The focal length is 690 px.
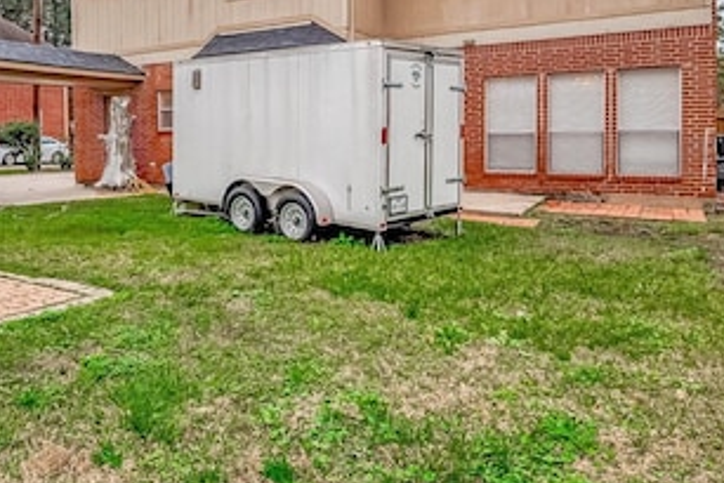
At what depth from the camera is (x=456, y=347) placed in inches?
178

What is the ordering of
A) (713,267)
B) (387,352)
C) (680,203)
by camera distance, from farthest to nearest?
(680,203) → (713,267) → (387,352)

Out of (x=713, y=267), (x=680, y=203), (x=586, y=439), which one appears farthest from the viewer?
(x=680, y=203)

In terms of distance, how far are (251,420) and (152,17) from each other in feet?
46.1

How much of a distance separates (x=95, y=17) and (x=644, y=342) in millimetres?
15240

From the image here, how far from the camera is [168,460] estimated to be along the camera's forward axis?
2806 mm

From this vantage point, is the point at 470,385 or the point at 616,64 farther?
the point at 616,64

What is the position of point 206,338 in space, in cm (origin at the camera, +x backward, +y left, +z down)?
(-440, 103, 62)

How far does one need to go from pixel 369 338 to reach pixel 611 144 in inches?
383

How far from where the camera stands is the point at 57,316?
4664mm

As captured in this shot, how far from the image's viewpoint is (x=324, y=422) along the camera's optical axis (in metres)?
3.27

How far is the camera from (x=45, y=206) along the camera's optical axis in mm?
11306

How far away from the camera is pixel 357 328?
4.81m

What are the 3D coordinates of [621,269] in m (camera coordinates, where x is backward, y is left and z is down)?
(-7.13, -2.32, 0.22)

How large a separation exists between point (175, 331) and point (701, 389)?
117 inches

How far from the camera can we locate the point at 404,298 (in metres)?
5.70

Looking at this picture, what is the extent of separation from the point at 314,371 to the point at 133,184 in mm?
11894

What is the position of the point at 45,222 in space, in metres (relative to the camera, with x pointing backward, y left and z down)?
(-9.32, 4.62, -0.26)

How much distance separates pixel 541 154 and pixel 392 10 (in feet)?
14.1

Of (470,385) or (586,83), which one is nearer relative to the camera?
(470,385)

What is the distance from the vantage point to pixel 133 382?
3562 millimetres

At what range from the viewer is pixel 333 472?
2835 millimetres

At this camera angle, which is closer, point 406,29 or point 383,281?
point 383,281
